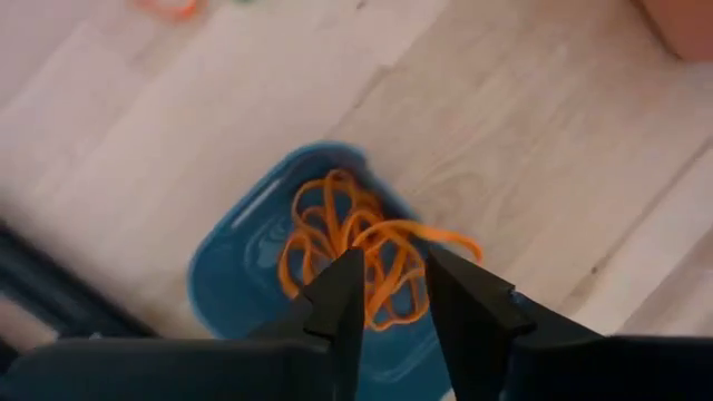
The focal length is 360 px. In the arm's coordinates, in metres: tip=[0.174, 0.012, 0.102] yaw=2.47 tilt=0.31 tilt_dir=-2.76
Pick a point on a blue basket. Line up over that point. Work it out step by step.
Blue basket: pixel (238, 299)
Spot straight below the gripper: (350, 223)
Offset right in the picture ≈ -0.061 m
Offset up in the picture ≈ -0.039 m
Picture right, in the arm's axes = (cos(yaw), sin(yaw)) = (cos(2.47), sin(2.47)) = (-0.783, 0.622)
Picture up, in the arm's axes = (-sin(yaw), cos(yaw)) = (-0.622, -0.783)
Move = offset right × picture right + offset up × picture up = -0.061 × (-0.783, 0.622) + (-0.039) × (-0.622, -0.783) = (0.072, -0.007) m
Goal = tip + move = (0.174, 0.012) + (0.072, -0.007) = (0.246, 0.005) m
Distance to move = √(0.072² + (-0.007)²) = 0.072 m
Lined up to begin with (within 0.02 m)? 0.072 ≥ 0.02, so no
